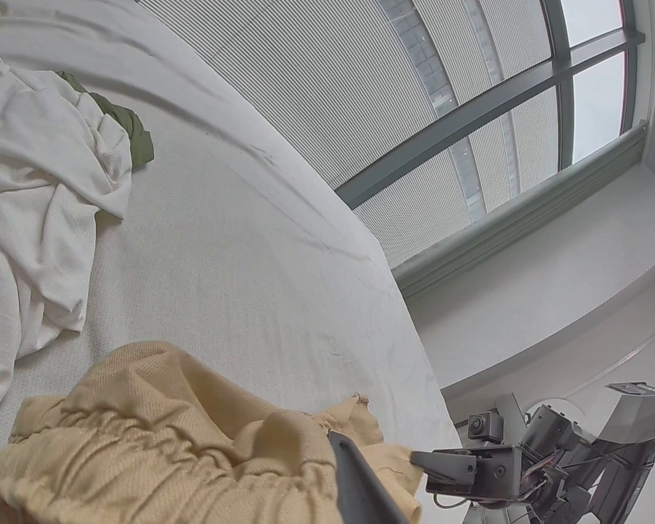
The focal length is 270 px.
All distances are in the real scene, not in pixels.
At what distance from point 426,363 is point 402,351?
1.165 feet

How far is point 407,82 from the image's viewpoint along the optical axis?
46.15 inches

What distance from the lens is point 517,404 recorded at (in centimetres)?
170.2

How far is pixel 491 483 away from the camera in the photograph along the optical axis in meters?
0.163

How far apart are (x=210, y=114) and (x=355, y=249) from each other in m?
0.643

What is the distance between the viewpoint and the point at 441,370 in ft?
5.938

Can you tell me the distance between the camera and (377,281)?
1.014 meters

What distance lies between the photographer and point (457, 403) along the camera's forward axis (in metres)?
2.066

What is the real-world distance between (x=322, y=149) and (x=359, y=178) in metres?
0.279

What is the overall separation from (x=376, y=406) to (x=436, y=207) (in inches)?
58.93

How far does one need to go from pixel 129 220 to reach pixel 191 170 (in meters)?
0.164

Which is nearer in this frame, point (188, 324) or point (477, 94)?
point (188, 324)

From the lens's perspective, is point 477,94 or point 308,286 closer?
point 308,286

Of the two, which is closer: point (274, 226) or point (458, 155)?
point (274, 226)

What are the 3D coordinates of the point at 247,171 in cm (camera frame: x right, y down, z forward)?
(-16.3, -19.0, 53.0)

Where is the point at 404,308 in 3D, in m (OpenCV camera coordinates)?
(0.381, 0.223, 1.277)

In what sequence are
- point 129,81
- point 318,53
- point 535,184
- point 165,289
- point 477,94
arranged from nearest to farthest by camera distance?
1. point 165,289
2. point 129,81
3. point 318,53
4. point 477,94
5. point 535,184

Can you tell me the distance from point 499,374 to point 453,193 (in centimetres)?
150.9

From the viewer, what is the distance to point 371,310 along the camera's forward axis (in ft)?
2.416

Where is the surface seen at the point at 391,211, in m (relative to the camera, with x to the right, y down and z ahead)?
(0.392, -0.313, 1.613)

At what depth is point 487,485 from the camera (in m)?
0.164

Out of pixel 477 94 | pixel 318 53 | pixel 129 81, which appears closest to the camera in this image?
pixel 129 81

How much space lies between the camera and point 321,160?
54.34 inches
